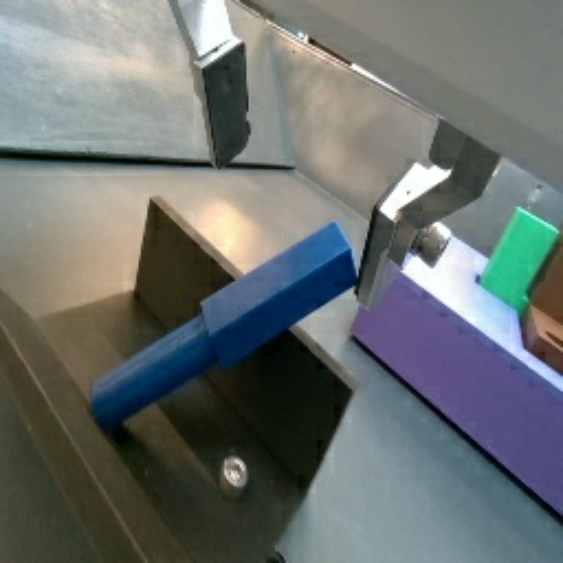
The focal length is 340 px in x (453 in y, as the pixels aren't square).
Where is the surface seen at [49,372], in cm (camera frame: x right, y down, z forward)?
(-7.2, 2.2, 10.9)

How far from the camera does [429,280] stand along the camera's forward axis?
24.5cm

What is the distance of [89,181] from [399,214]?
25.6 cm

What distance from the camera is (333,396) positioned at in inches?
5.10

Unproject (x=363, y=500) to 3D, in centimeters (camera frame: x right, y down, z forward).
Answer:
(4.1, 7.7, 15.9)

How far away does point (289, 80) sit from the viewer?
1.936 ft

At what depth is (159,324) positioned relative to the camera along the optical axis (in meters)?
0.177

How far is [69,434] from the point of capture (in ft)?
0.280

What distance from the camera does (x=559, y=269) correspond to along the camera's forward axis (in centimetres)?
25.4

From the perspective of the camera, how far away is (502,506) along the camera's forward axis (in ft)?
0.637

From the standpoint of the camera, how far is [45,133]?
0.265 meters

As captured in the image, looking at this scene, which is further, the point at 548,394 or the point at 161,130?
the point at 161,130

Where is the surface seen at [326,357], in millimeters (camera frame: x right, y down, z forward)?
(20, 22, 133)

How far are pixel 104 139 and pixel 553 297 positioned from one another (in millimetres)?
381

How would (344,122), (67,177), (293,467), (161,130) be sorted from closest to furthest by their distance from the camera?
(293,467), (67,177), (161,130), (344,122)

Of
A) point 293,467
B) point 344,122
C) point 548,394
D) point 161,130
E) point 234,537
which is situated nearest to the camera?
point 234,537

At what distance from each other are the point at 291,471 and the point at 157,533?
65mm

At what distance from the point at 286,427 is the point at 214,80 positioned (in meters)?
0.112

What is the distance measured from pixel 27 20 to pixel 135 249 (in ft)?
0.586

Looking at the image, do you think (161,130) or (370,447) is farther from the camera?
(161,130)

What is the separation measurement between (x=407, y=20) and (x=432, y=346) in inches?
7.68

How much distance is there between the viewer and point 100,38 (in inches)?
12.67

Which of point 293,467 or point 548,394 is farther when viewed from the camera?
point 548,394
